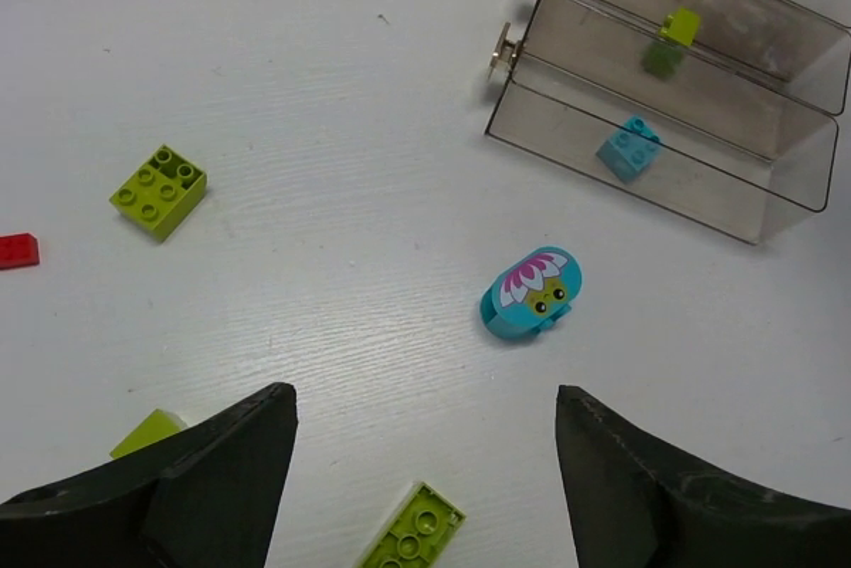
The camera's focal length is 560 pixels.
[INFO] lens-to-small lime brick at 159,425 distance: 28.7 cm
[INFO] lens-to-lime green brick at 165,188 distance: 32.6 cm
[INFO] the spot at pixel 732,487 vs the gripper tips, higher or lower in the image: lower
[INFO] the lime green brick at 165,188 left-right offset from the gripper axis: 16.0 cm to the left
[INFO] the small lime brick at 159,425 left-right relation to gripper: left
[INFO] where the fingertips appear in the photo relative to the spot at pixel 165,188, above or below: below
